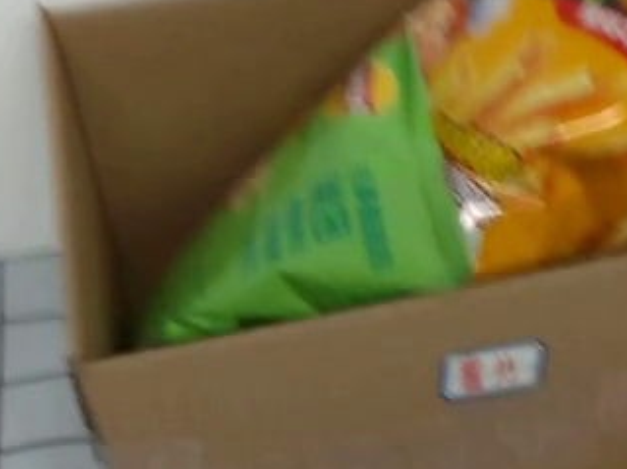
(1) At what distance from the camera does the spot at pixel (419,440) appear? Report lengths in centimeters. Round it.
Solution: 45 centimeters
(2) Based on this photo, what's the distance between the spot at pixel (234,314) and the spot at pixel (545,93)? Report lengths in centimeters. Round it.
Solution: 15 centimeters
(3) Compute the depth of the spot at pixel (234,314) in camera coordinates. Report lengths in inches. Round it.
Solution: 17 inches
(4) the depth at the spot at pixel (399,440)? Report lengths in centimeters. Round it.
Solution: 44 centimeters
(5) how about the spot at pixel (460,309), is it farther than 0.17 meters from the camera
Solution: yep
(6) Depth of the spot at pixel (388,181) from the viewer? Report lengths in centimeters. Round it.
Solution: 43 centimeters
